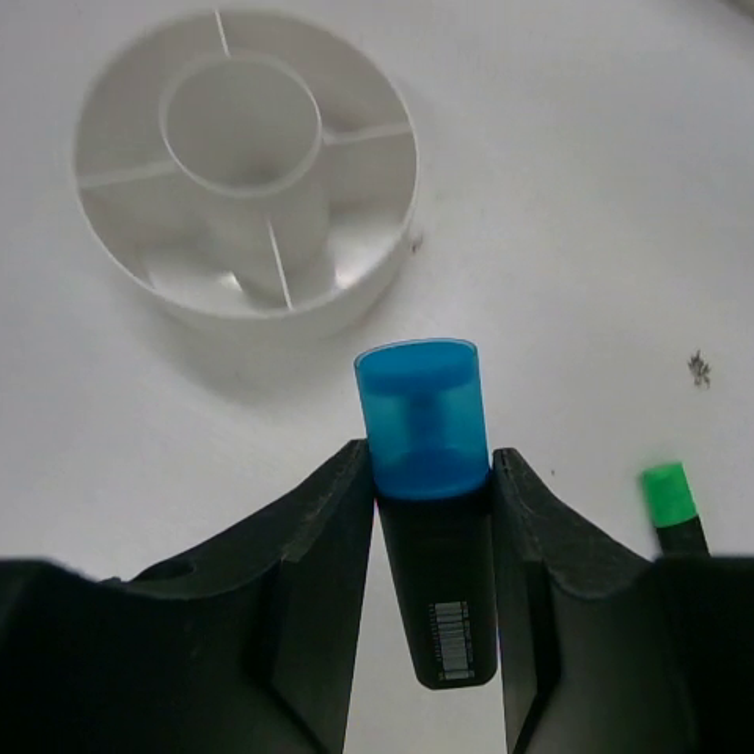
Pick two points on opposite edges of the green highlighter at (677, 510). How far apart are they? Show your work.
Actual size ≈ 2.7 cm
Edges: (650, 519), (695, 505)
Size in the image = √((695 − 650)² + (519 − 505)²) = 47 px
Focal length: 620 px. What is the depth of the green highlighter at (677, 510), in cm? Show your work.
Depth = focal length × actual size / size in the image = 620 × 2.7 / 47 = 35.6 cm
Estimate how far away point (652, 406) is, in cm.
37.8
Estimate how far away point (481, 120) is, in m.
0.392
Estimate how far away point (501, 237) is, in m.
0.381
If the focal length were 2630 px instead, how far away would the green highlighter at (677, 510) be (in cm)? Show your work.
Depth = focal length × actual size / size in the image = 2630 × 2.7 / 47 = 151.1 cm
